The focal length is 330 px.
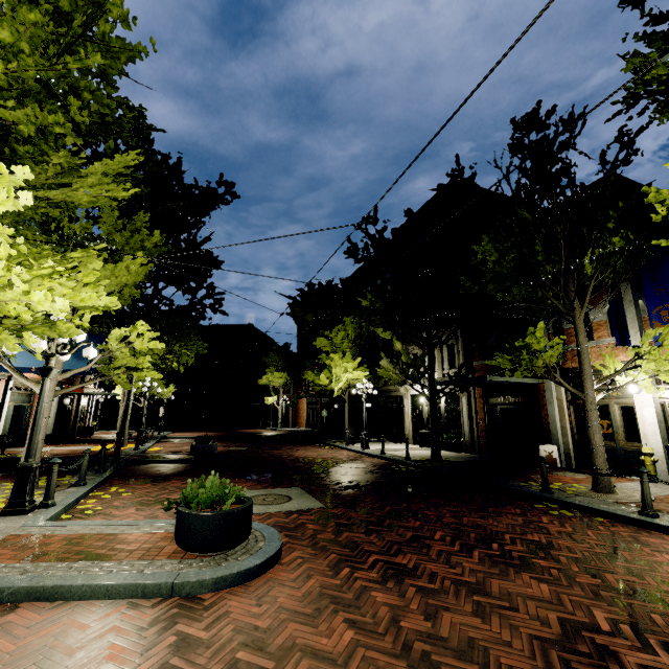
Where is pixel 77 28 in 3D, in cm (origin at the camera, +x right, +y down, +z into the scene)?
(-318, -379, 414)

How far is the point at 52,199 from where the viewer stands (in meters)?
5.41

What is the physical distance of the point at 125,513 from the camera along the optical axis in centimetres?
652

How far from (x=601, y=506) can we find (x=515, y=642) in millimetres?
5604

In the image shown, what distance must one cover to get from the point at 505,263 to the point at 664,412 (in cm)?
722

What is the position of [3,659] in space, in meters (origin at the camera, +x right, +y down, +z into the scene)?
(-2.67, 2.62, 2.70)

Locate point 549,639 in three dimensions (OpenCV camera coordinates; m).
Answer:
(1.93, 2.74, 3.01)

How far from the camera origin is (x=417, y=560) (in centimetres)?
458

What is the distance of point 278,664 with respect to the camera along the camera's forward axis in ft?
8.77

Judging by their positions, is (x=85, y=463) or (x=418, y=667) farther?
(x=85, y=463)

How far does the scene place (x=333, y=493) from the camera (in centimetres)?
831

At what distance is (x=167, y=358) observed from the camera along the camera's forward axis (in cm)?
1972

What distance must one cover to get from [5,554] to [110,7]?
744cm

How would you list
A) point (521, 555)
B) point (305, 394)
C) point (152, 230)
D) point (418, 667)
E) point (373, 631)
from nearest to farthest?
point (418, 667)
point (373, 631)
point (521, 555)
point (152, 230)
point (305, 394)

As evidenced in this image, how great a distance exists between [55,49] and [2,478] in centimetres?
1065

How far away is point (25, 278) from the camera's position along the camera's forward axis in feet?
10.4

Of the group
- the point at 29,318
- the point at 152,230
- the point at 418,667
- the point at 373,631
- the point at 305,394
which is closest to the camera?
the point at 418,667

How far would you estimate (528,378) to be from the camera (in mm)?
12852

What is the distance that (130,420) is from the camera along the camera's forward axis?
44.1m

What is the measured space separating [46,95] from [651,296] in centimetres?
1469

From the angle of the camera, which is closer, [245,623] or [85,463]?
[245,623]

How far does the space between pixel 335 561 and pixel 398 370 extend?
10.1m

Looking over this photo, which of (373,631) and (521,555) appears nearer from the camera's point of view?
(373,631)
